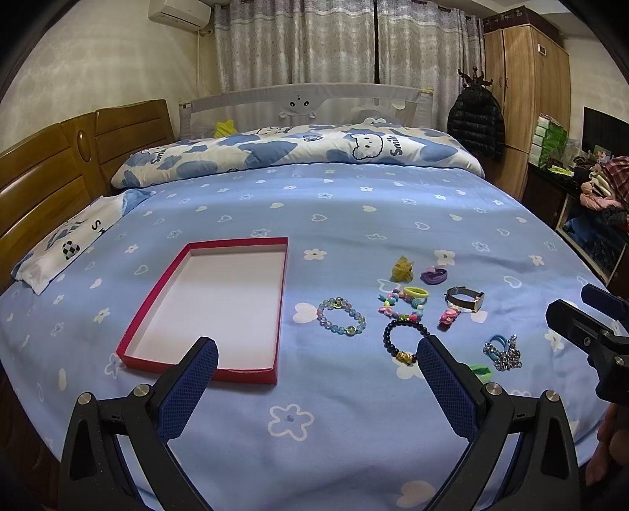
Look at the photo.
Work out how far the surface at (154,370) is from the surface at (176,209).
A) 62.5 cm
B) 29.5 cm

A) 62.5 cm

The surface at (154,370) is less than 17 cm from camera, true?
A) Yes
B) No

B) No

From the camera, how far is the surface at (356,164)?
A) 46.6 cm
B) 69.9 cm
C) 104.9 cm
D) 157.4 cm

C) 104.9 cm

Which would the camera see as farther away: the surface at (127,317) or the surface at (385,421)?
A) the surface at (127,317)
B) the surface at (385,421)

A) the surface at (127,317)

